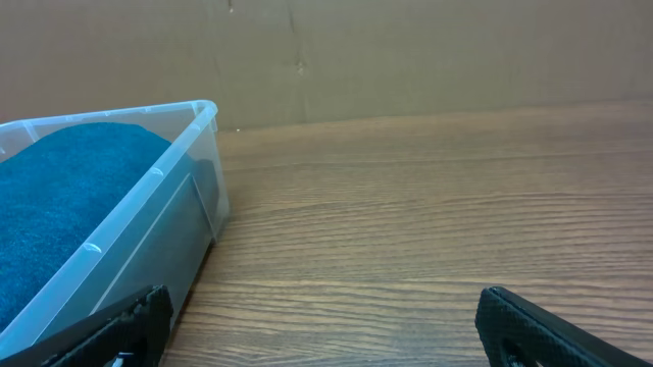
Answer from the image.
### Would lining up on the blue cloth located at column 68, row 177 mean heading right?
no

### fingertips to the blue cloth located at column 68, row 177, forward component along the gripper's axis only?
around 169 mm

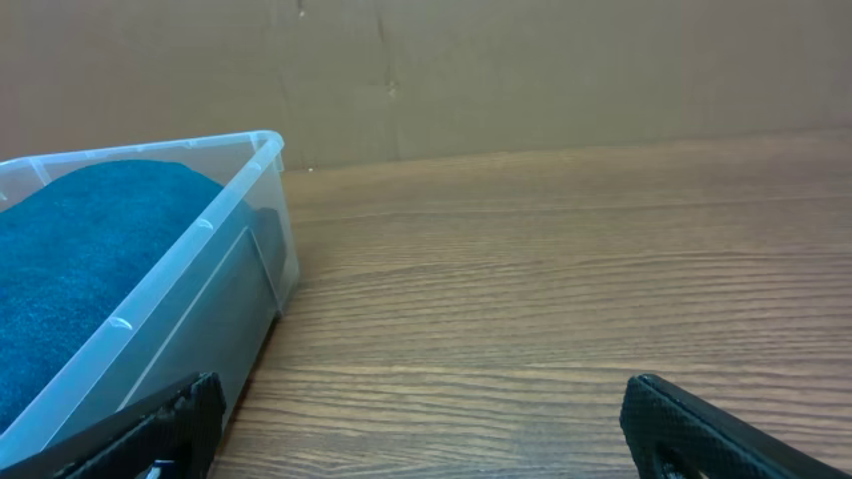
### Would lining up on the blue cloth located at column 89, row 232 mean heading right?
no

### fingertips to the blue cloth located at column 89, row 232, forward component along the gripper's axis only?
around 169 mm

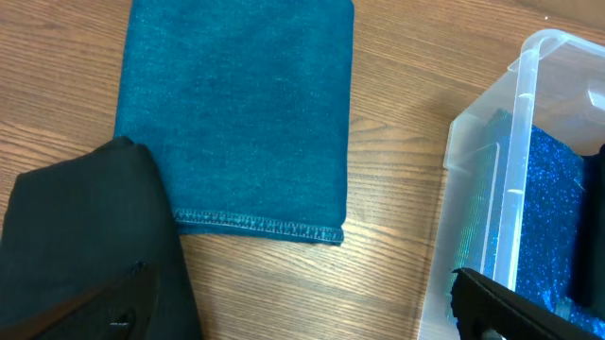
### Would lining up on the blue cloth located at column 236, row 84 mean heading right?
no

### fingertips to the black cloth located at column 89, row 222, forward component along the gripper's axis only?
around 120 mm

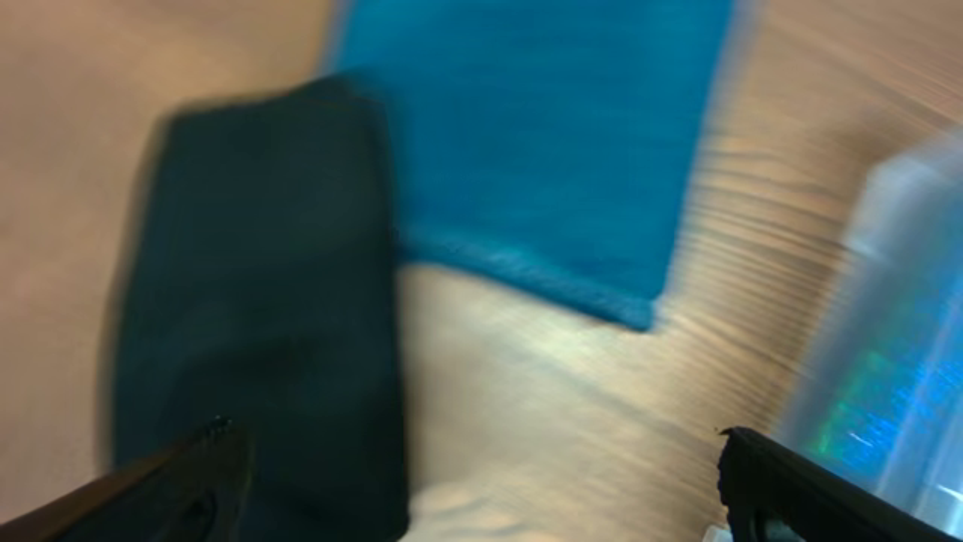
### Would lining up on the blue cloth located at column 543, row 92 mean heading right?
yes

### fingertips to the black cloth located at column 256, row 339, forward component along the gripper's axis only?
around 124 mm

